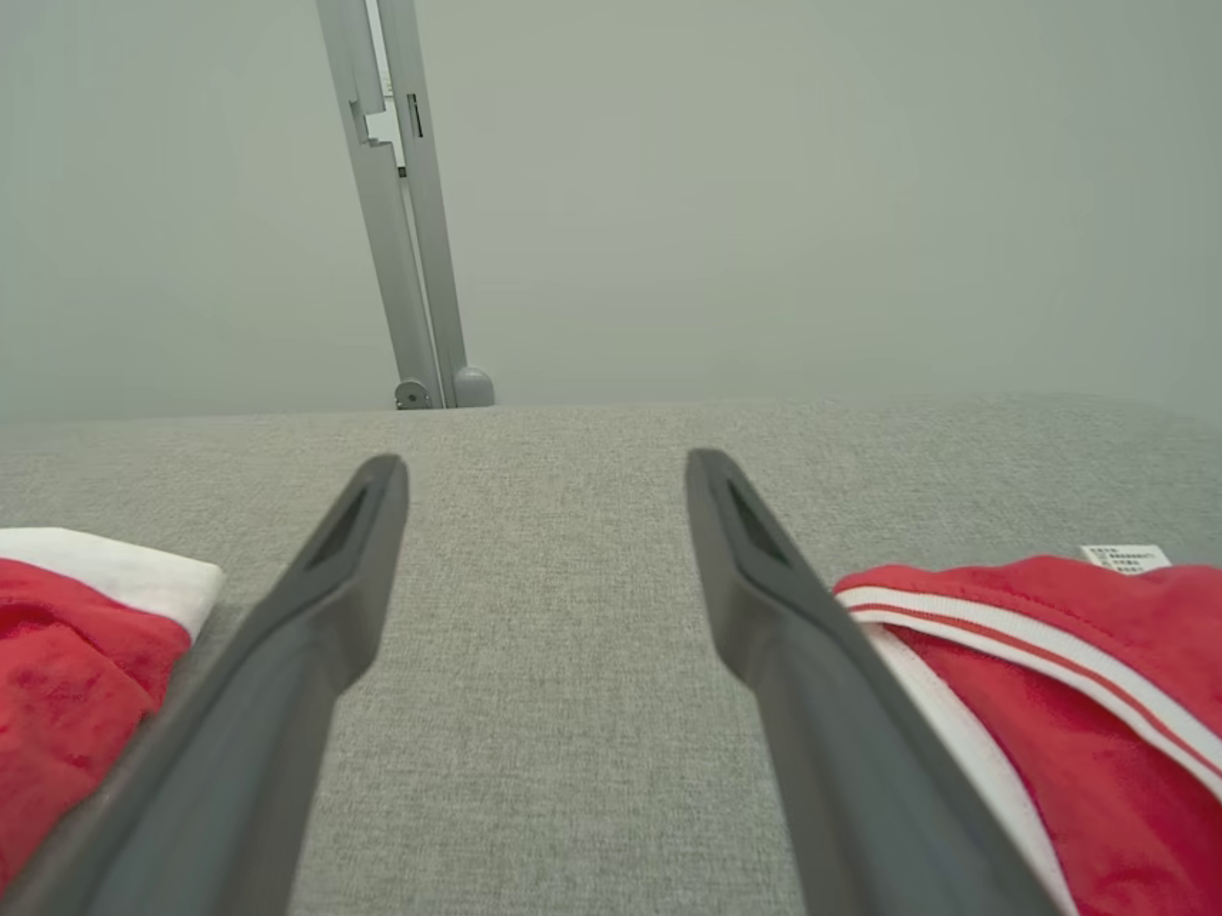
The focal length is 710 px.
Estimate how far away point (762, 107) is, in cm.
56.6
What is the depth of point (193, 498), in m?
0.34
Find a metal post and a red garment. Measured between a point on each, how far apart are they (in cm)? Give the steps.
Metal post: at (392, 192), depth ≈ 63.5 cm
Red garment: at (1149, 708), depth ≈ 16.1 cm
Gap in the image plane ≈ 37.9 cm
Depth gap = 63.5 - 16.1 = 47.4 cm
Total distance = sqrt(gap in the image plane^2 + depth gap^2) = sqrt(37.9^2 + 47.4^2) = 60.7 cm
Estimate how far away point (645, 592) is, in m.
0.25
